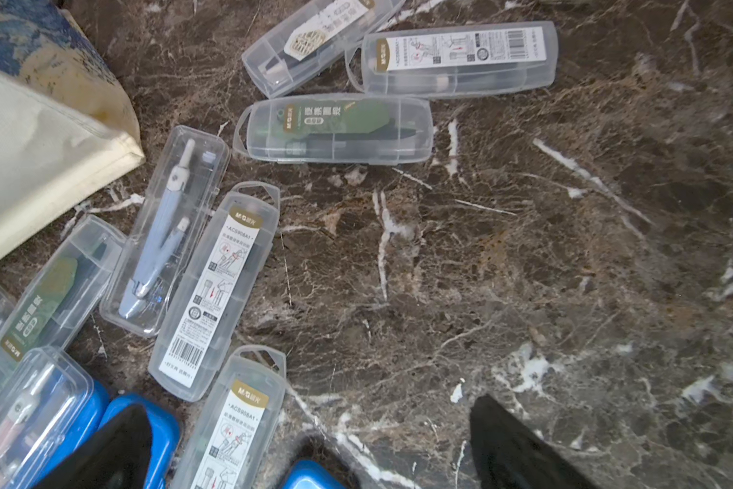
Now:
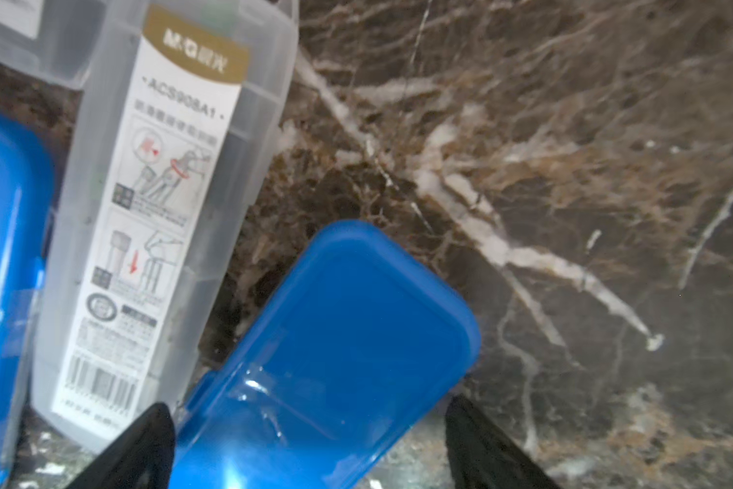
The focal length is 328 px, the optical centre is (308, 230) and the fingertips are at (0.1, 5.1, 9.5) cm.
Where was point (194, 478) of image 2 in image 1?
out of view
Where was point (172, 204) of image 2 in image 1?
[234, 455]
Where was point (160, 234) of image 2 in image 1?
[227, 469]
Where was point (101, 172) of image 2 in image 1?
[206, 439]
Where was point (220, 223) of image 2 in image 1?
[252, 464]
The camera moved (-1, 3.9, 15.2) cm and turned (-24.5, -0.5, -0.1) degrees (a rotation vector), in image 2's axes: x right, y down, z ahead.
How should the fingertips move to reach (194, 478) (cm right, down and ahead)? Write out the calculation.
Same point in image 1: out of view, so can't triangulate
Estimated depth ≈ 9.6 cm
Right of the camera ≈ -3.3 cm
Down from the camera ≈ 6.8 cm
From the fingertips = (right, down, depth) - fingertips = (-3.3, 6.8, 9.6) - (0.1, 5.1, 9.5) = (-3.4, 1.7, 0.1) cm
Between the fingers? maybe
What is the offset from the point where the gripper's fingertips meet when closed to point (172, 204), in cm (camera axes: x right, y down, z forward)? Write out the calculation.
Same point in image 1: (234, 455)
Lens distortion: small, but non-square pixels can throw off triangulation
Estimated depth ≈ 7.9 cm
Right of the camera = (x - centre x) × depth / focal length = (172 - 308) × 7.9 / 328 = -3.3 cm
Down from the camera = (y - centre y) × depth / focal length = (204 - 230) × 7.9 / 328 = -0.6 cm
From the fingertips = (right, down, depth) - fingertips = (-3.3, -0.6, 7.9) - (0.1, 5.1, 9.5) = (-3.4, -5.7, -1.6) cm
Between the fingers? no
